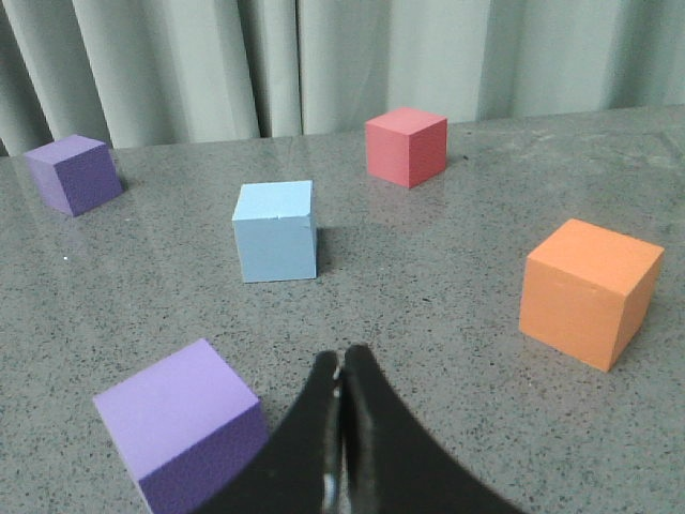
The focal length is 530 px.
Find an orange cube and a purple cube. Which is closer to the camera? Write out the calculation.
Orange cube: at (591, 275), depth ≈ 30.8 cm
Purple cube: at (184, 420), depth ≈ 24.6 cm
Depths: 24.6 < 30.8
Closer: purple cube
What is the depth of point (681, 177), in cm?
52.6
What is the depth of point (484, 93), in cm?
68.3
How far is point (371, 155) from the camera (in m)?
0.569
